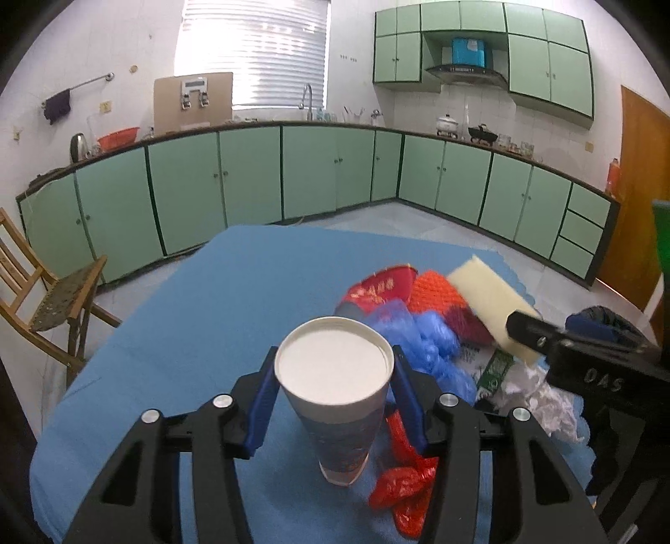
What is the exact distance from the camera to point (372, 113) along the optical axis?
2363 mm

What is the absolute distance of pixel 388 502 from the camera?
10.1 centimetres

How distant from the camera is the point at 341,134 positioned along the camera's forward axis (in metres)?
1.716

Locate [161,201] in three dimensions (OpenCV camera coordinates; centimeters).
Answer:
(-97.5, -46.9, 114.5)

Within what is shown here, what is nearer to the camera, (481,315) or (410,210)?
(481,315)

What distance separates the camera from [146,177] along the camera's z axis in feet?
3.334

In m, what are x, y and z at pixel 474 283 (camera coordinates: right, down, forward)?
(0.113, -0.001, 0.187)

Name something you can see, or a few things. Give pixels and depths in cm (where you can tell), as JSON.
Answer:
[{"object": "red cup", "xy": [377, 289], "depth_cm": 27.0}, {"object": "white paper cup", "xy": [341, 391], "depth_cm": 9.3}, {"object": "blue plastic bag", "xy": [423, 339], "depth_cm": 18.7}, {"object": "red wrapper", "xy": [402, 486], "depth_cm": 10.5}, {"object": "blue table mat", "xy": [218, 293], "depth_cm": 31.1}, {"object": "wooden chair", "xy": [46, 293]}]

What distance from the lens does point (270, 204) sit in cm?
165.2

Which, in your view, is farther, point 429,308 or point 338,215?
point 338,215

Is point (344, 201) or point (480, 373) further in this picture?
point (344, 201)

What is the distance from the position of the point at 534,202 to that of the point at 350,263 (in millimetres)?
1961

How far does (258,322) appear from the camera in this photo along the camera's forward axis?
273 millimetres

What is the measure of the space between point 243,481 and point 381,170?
242.6 cm

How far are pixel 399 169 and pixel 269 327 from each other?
2498 mm

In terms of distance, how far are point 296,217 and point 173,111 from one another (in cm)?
119.3

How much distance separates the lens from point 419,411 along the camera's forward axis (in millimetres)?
75

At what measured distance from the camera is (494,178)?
5.478 feet
